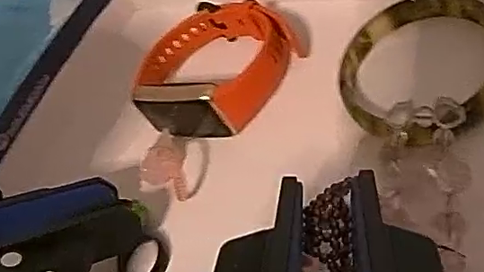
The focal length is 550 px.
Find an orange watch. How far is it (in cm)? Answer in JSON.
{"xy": [206, 107], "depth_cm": 19.3}
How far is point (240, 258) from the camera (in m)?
0.09
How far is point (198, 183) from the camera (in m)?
0.20
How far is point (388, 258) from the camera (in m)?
0.09
